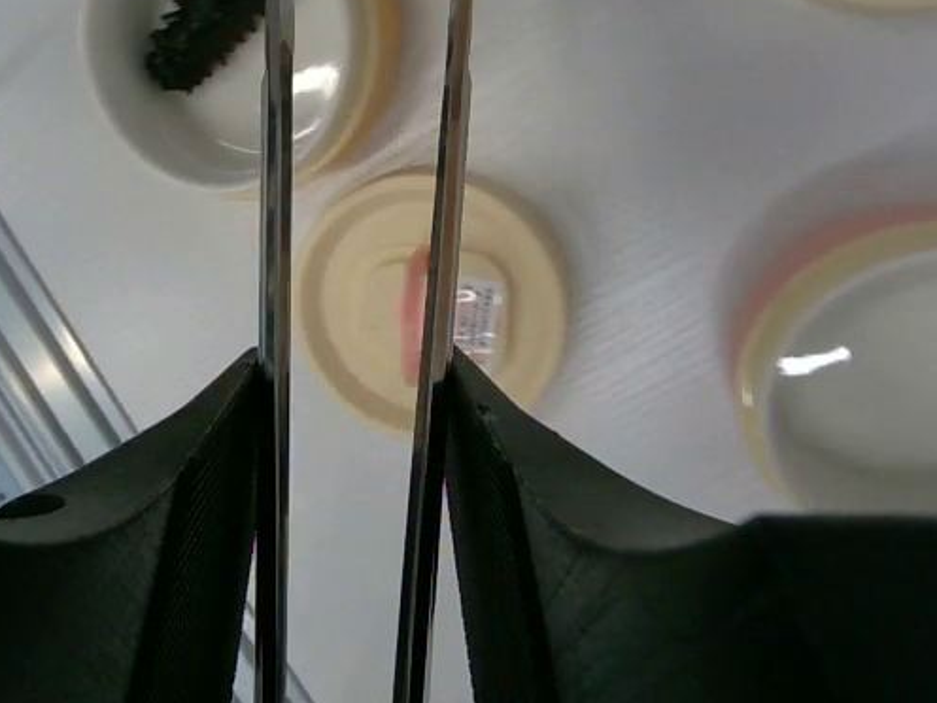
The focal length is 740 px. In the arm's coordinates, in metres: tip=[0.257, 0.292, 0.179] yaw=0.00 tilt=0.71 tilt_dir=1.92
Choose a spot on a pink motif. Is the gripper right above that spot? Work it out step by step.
Pink motif: at (414, 316)
Going straight down, the gripper lands at: (465, 229)
Error right in the picture ≈ -0.020 m
Error up in the picture ≈ -0.037 m
Picture right, in the arm's axes = (cos(yaw), sin(yaw)) = (cos(0.00), sin(0.00)) = (1.000, 0.000)
Picture up, in the arm's axes = (-sin(yaw), cos(yaw)) = (0.000, 1.000)
Move = error right × picture right + error up × picture up = -0.020 × (1.000, 0.000) + (-0.037) × (0.000, 1.000) = (-0.020, -0.037) m
New position = tip + move = (0.257, 0.292) + (-0.020, -0.037) = (0.237, 0.255) m
Length of the move = √((-0.020)² + (-0.037)²) = 0.042 m
Lined up (within 0.02 m)? 0.042 ≥ 0.02, so no
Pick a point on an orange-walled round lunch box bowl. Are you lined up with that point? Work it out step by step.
Orange-walled round lunch box bowl: at (136, 84)
Going straight down, the gripper lands at: (465, 229)
Error right in the picture ≈ -0.132 m
Error up in the picture ≈ 0.055 m
Picture right, in the arm's axes = (cos(yaw), sin(yaw)) = (cos(0.00), sin(0.00)) = (1.000, 0.000)
Picture up, in the arm's axes = (-sin(yaw), cos(yaw)) = (0.000, 1.000)
Move = error right × picture right + error up × picture up = -0.132 × (1.000, 0.000) + 0.055 × (0.000, 1.000) = (-0.132, 0.055) m
New position = tip + move = (0.257, 0.292) + (-0.132, 0.055) = (0.125, 0.347) m
Length of the move = √((-0.132)² + 0.055²) = 0.143 m
Lined up (within 0.02 m)? 0.143 ≥ 0.02, so no
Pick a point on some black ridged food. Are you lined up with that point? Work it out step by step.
Black ridged food: at (203, 12)
Going straight down, the gripper lands at: (465, 229)
Error right in the picture ≈ -0.101 m
Error up in the picture ≈ 0.082 m
Picture right, in the arm's axes = (cos(yaw), sin(yaw)) = (cos(0.00), sin(0.00)) = (1.000, 0.000)
Picture up, in the arm's axes = (-sin(yaw), cos(yaw)) = (0.000, 1.000)
Move = error right × picture right + error up × picture up = -0.101 × (1.000, 0.000) + 0.082 × (0.000, 1.000) = (-0.101, 0.082) m
New position = tip + move = (0.257, 0.292) + (-0.101, 0.082) = (0.156, 0.374) m
Length of the move = √((-0.101)² + 0.082²) = 0.130 m
Lined up (within 0.02 m)? 0.130 ≥ 0.02, so no
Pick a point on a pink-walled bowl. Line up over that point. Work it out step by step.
Pink-walled bowl: at (869, 365)
Going straight down, the gripper lands at: (465, 229)
Error right in the picture ≈ 0.148 m
Error up in the picture ≈ -0.043 m
Picture right, in the arm's axes = (cos(yaw), sin(yaw)) = (cos(0.00), sin(0.00)) = (1.000, 0.000)
Picture up, in the arm's axes = (-sin(yaw), cos(yaw)) = (0.000, 1.000)
Move = error right × picture right + error up × picture up = 0.148 × (1.000, 0.000) + (-0.043) × (0.000, 1.000) = (0.148, -0.043) m
New position = tip + move = (0.257, 0.292) + (0.148, -0.043) = (0.405, 0.249) m
Length of the move = √(0.148² + (-0.043)²) = 0.154 m
Lined up to begin with (within 0.02 m)? 0.154 ≥ 0.02, so no
